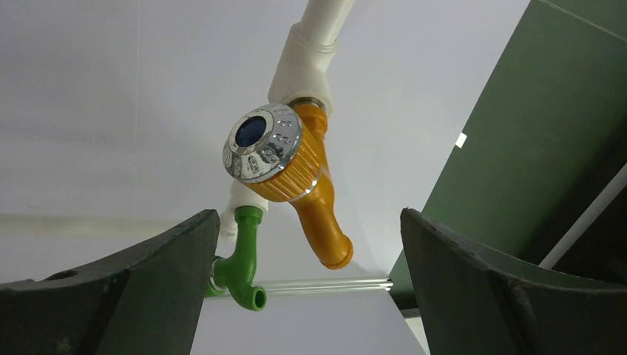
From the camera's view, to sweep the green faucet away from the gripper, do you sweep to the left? Yes.
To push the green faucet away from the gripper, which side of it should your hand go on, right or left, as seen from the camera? Right.
